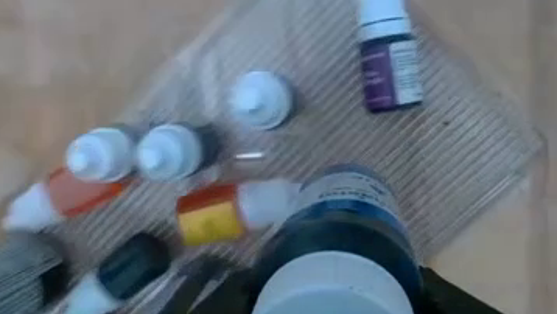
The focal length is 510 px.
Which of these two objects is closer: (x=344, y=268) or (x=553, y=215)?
(x=344, y=268)

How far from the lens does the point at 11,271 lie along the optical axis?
0.175 metres

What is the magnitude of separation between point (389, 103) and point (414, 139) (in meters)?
0.020

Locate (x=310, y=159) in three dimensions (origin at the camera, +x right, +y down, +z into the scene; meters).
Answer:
(0.012, 0.001, 0.194)

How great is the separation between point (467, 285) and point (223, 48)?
0.131 metres

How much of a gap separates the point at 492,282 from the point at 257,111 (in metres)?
0.114

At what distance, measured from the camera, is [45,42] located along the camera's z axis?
7.91 inches

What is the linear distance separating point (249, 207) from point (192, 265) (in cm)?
4.1

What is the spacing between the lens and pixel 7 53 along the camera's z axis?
0.668 ft

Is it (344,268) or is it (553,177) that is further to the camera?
(553,177)

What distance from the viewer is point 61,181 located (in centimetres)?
19.3

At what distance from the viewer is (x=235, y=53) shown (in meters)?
0.192

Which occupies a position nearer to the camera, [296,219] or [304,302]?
[304,302]

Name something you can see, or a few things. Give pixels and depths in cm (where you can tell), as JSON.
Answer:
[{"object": "purple-labelled bottle", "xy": [388, 42], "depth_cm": 17.7}, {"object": "clear tray", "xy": [484, 143]}]

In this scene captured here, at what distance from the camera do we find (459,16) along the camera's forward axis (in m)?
0.181

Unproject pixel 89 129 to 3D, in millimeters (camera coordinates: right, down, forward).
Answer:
(-76, -11, 203)

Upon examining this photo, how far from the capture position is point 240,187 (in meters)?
0.186

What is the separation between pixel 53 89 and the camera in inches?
7.99
